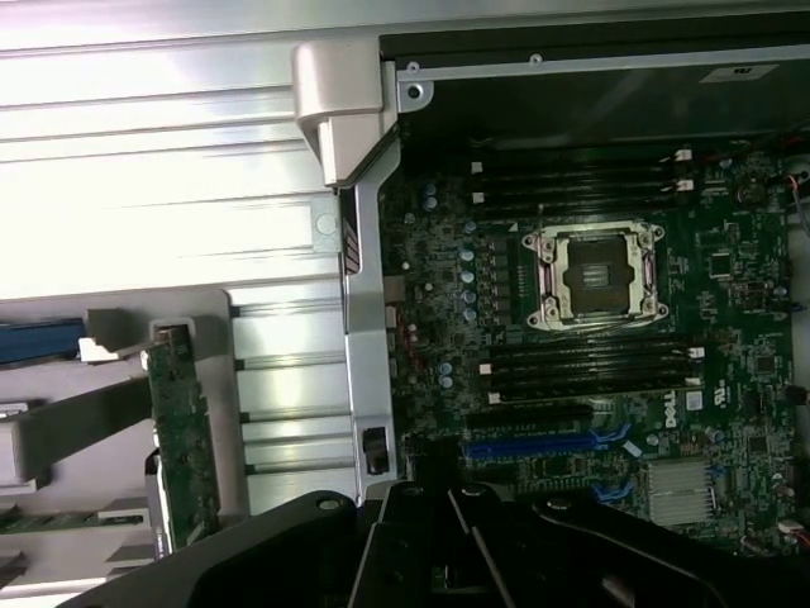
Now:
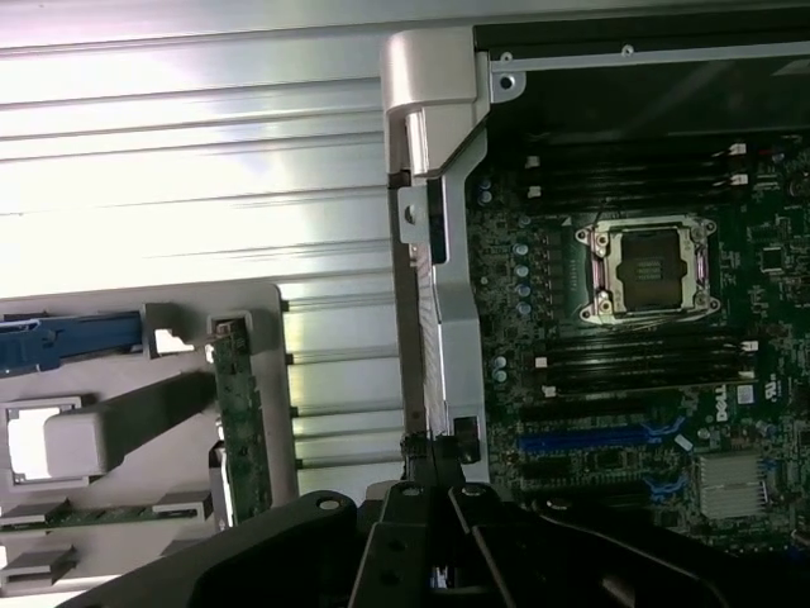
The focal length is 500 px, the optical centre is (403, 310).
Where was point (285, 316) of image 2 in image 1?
[235, 321]
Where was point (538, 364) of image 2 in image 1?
[482, 370]
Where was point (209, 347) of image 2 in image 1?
[144, 354]
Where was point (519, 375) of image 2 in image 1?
[466, 381]
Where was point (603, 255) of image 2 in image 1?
[549, 261]
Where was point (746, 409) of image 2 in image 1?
[694, 415]
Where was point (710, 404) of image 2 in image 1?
[659, 410]
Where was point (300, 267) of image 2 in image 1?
[254, 273]
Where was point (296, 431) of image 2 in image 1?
[246, 436]
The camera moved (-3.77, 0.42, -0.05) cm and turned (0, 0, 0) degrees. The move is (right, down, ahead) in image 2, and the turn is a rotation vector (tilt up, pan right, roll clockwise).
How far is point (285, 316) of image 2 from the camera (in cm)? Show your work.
Match in image 1: (235, 321)
Lens distortion: small
Corrected for the turn = (235, 321) rotated by (0, 0, 0) degrees = (235, 321)
Parallax in x = 235 - 285 = -50 px
Pixels from centre = 235 - 403 = -168 px
Depth = (focal length × move right - pixels from centre × move ahead) / parallax = (500 × (-3.77) - (-168) × (-0.05)) / (-50) = (-1885 - 8.4) / (-50) = -1893.4 / (-50) = 37.9 cm
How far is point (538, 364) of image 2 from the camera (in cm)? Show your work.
Match in image 1: (482, 370)
Lens distortion: small
Corrected for the turn = (482, 370) rotated by (0, 0, 0) degrees = (482, 370)
Parallax in x = 482 - 538 = -56 px
Pixels from centre = 482 - 403 = 79 px
Depth = (focal length × move right - pixels from centre × move ahead) / parallax = (500 × (-3.77) - 79 × (-0.05)) / (-56) = (-1885 - (-3.95)) / (-56) = -1881.05 / (-56) = 33.6 cm
